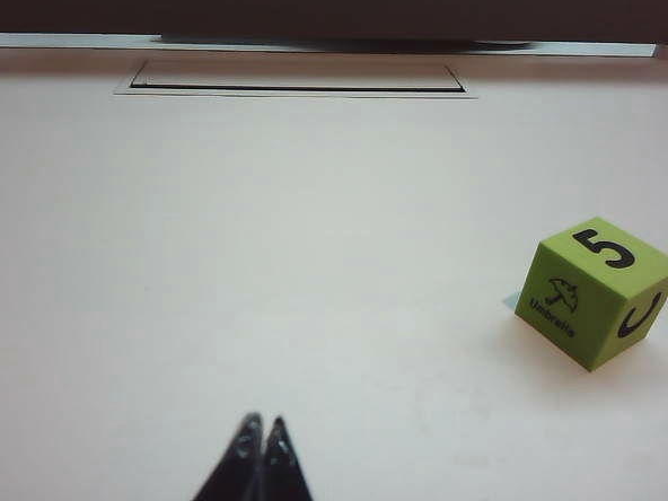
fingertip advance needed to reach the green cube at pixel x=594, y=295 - 14.2 centimetres
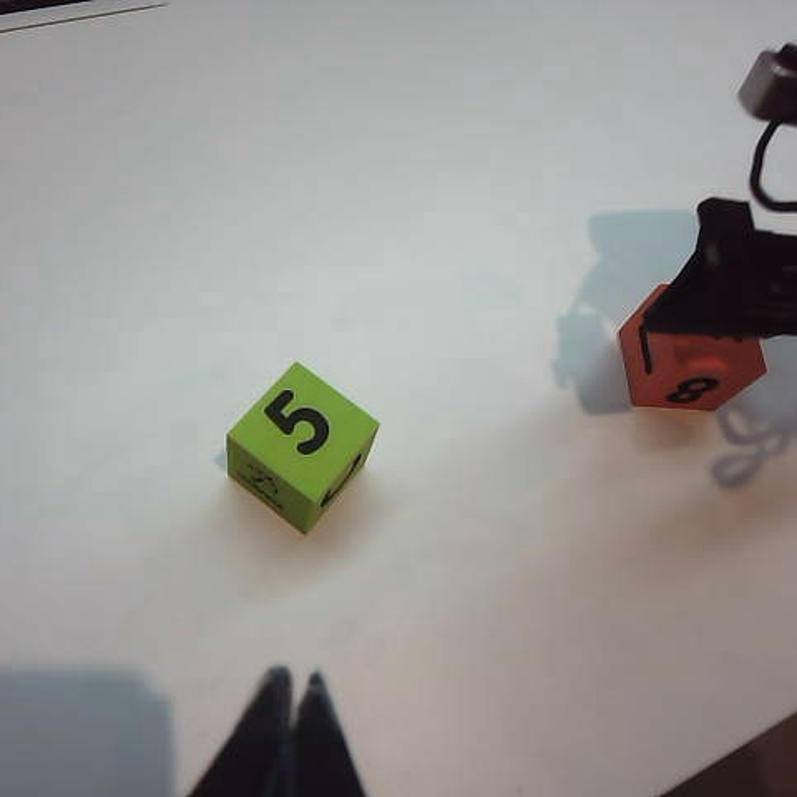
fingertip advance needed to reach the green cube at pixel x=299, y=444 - 22.3 centimetres
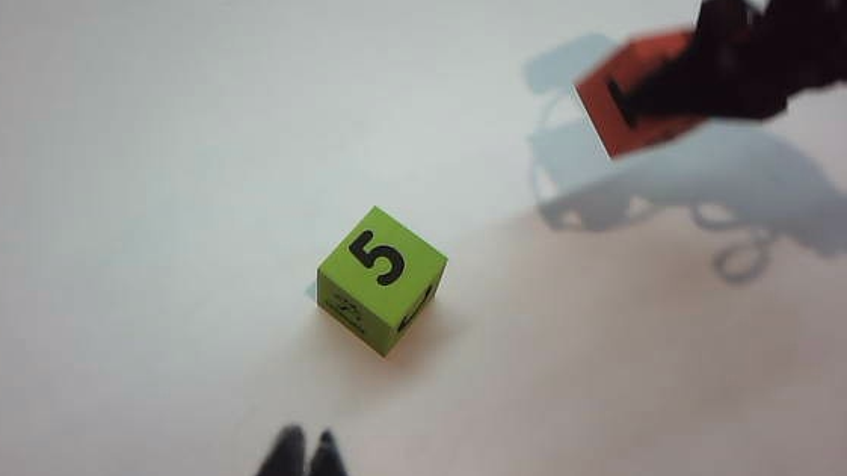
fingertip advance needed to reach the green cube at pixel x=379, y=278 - 22.5 centimetres
